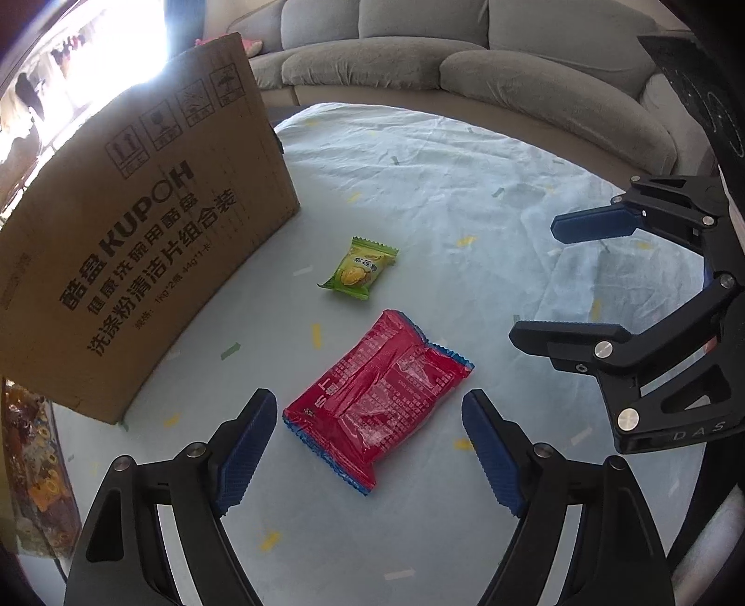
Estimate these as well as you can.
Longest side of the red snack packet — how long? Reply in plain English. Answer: I make the red snack packet about 7.5 cm.
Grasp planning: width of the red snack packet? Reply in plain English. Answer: Something like 4.6 cm.
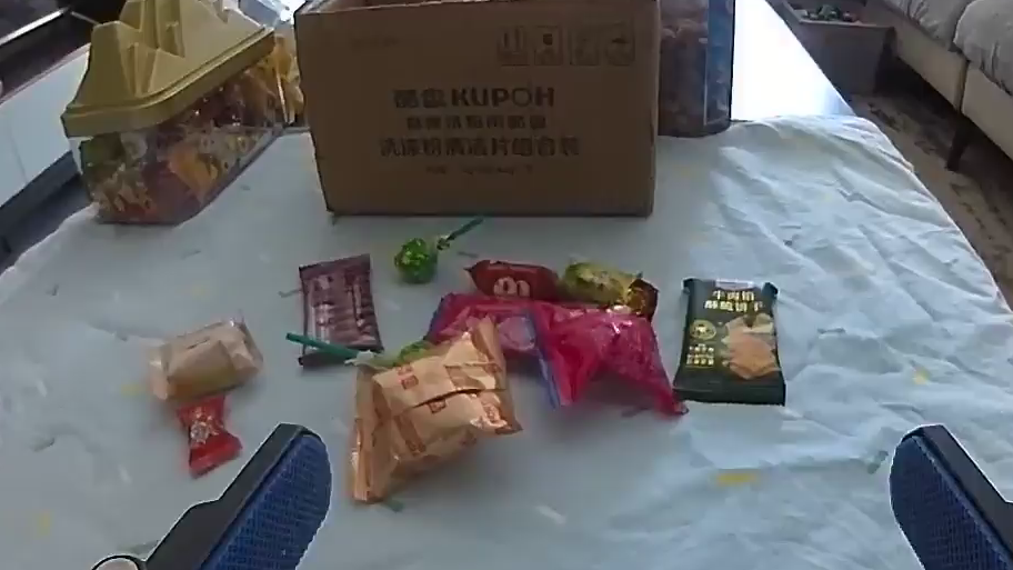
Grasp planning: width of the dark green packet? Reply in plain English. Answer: Something like 4.7 cm.
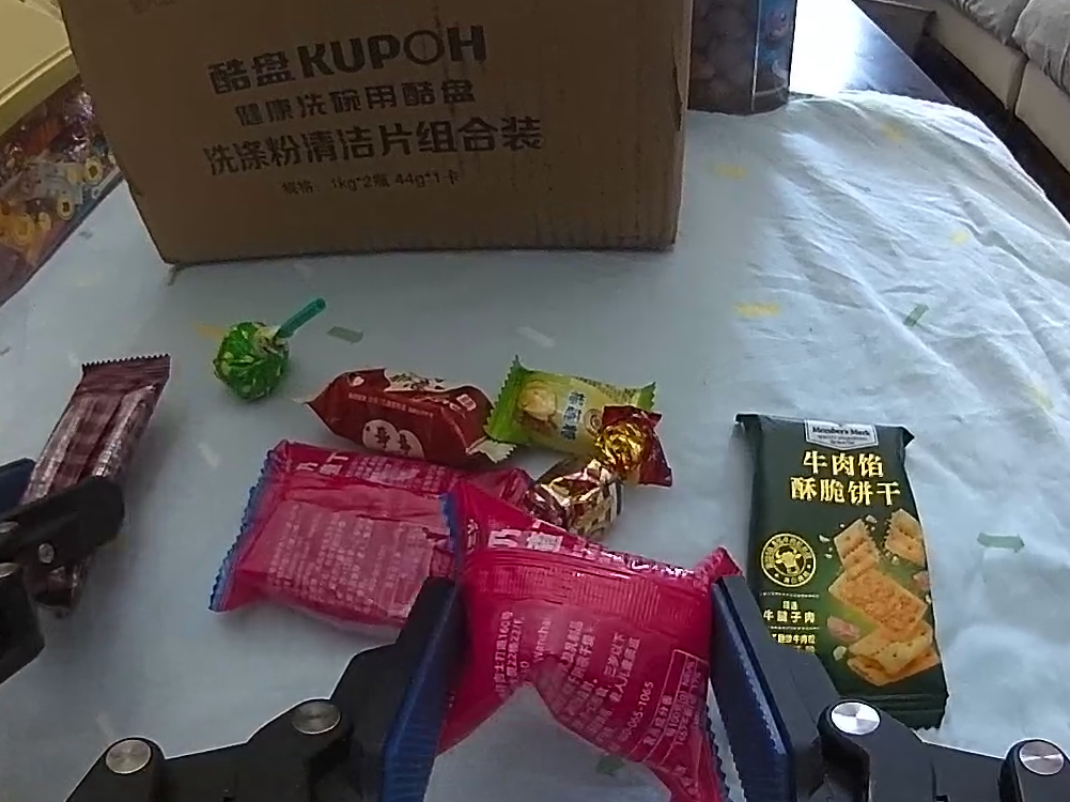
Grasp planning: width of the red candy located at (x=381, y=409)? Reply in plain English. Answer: Something like 2.2 cm.
